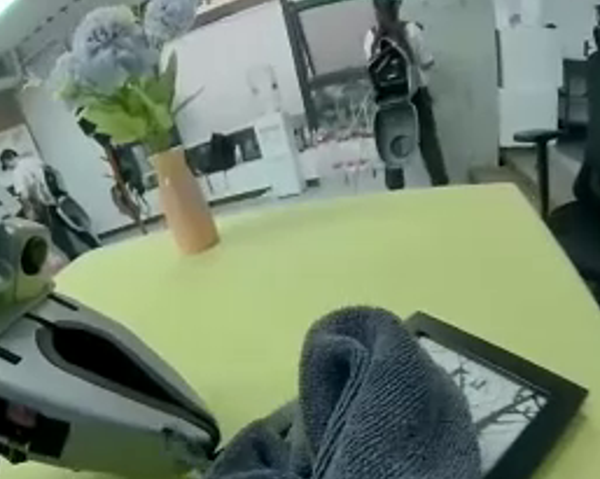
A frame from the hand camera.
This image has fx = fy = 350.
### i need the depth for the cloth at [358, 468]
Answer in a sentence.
The distance from the camera to the cloth at [358, 468] comes out to 0.06m.

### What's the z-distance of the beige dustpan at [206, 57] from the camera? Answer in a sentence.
This image doesn't seem to have a beige dustpan in it.

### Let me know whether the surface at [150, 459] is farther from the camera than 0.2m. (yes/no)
No.

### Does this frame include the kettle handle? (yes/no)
No.

